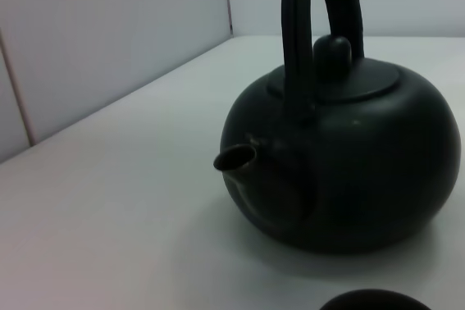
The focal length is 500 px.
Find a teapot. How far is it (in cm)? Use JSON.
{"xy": [338, 161], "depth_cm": 22.9}
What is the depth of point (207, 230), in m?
0.30
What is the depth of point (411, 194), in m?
0.24
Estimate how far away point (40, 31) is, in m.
0.45
